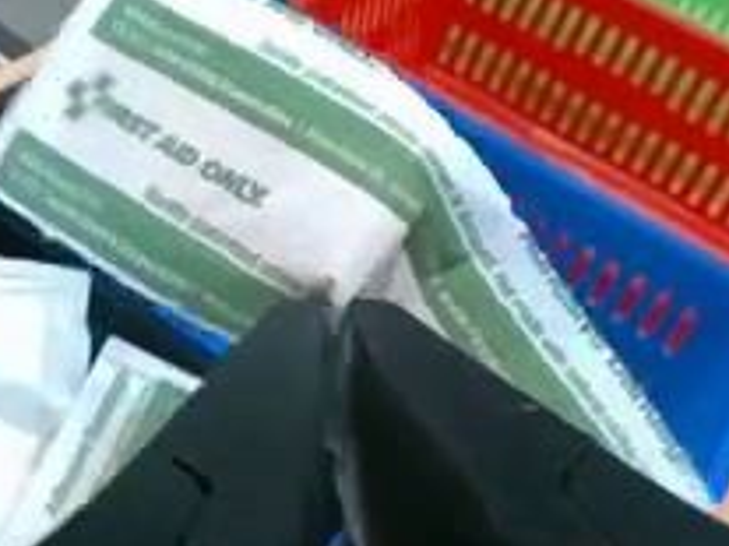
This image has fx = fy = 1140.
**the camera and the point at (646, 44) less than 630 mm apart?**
Yep.

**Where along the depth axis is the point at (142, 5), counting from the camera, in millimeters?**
Roughly 120 mm.

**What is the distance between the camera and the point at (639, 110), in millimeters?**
Roughly 388 mm.

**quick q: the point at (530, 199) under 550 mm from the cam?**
Yep.

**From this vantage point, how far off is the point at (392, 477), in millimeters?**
Roughly 90 mm.

